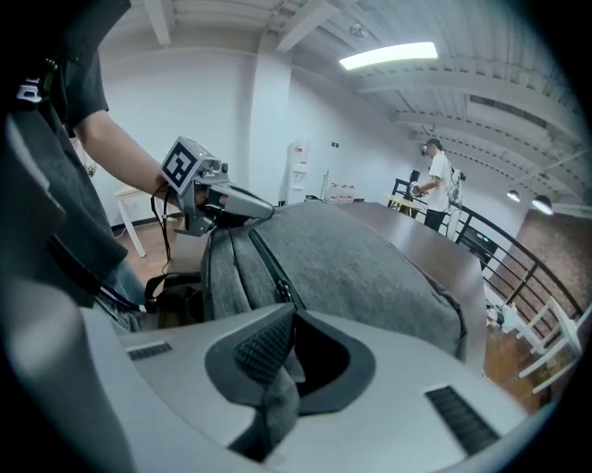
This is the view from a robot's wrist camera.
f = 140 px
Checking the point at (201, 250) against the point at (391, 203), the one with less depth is the point at (201, 250).
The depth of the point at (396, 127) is 3.24 meters.
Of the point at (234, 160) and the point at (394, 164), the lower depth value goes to the point at (234, 160).
